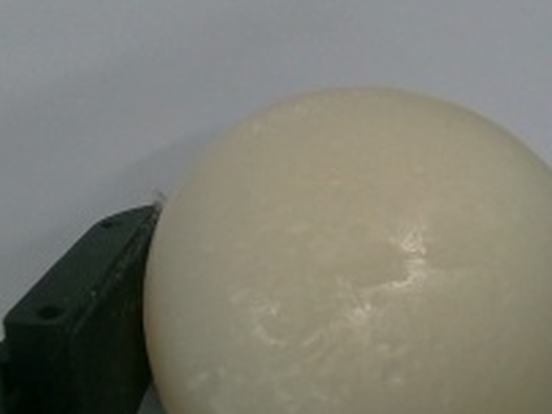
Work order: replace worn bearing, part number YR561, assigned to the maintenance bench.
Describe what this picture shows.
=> A large, round, cream-coloured object with a slightly shiny surface sits beside a dark gripper-like part against a plain grey background.
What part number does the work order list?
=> The work order lists part number YR561.
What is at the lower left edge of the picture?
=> It is a dark, blocky piece with a hole in its top, probably a gripper finger.
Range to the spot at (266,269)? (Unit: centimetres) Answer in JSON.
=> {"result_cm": 7.1}
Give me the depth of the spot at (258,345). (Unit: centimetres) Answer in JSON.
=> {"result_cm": 6.8}
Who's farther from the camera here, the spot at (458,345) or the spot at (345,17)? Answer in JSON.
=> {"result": "spot at (345,17)"}
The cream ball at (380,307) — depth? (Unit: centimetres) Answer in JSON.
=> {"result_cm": 6.8}
